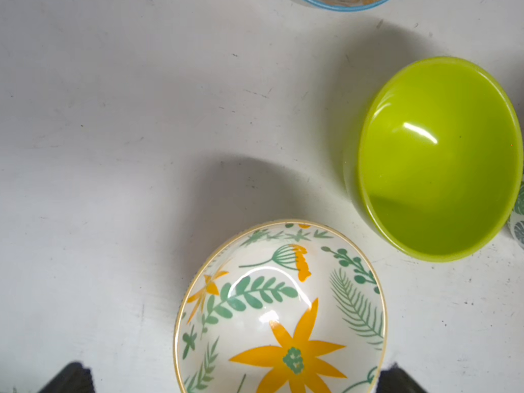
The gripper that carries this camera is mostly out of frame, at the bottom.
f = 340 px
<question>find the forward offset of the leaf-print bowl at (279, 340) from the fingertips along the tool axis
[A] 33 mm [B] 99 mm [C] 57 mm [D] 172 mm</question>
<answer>B</answer>
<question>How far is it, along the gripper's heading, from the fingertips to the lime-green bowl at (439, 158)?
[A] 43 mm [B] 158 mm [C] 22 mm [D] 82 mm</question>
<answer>B</answer>
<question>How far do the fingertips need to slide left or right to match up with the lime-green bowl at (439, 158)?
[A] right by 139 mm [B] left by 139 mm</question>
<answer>A</answer>
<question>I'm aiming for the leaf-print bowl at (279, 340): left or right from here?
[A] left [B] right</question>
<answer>B</answer>
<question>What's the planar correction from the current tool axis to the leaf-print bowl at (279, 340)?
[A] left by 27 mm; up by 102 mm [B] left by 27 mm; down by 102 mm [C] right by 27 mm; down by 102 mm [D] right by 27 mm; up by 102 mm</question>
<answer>C</answer>
